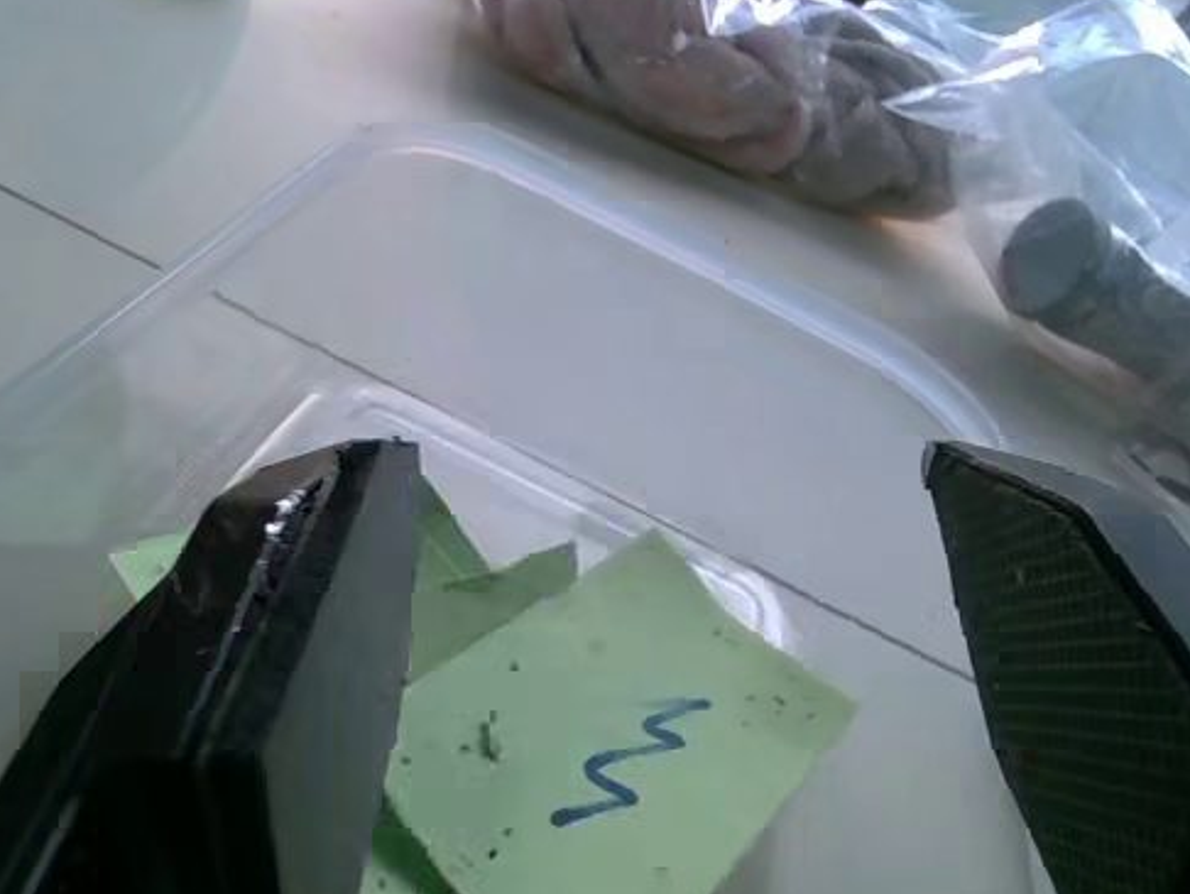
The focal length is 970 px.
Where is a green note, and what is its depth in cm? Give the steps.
Position in the image: (625, 684)
Edges: (471, 647), (730, 868)
Apparent span = √((730 − 471)² + (868 − 647)²) = 340 px
Real span ≈ 5.9 cm
Depth = focal length × real span / apparent span = 970 × 5.9 / 340 = 16.8 cm
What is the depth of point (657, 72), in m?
0.410
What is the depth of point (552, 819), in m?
0.156
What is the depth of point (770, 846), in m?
0.177
